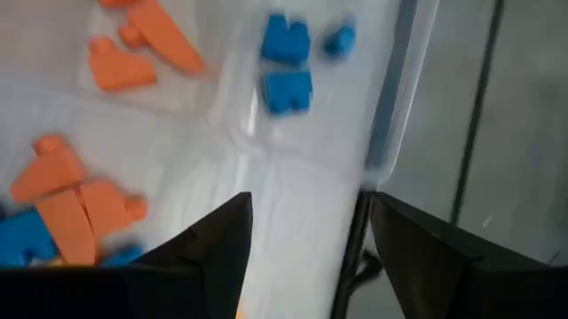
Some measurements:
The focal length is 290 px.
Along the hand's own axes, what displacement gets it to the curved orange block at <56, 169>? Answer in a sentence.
Move the gripper 26.4 cm left, 6.6 cm down and 19.6 cm forward.
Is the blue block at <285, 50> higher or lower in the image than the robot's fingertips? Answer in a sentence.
The blue block at <285, 50> is higher in the image.
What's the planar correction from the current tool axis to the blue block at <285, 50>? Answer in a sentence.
That's 0.9 cm left and 5.8 cm up.
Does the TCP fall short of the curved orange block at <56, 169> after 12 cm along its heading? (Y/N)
Y
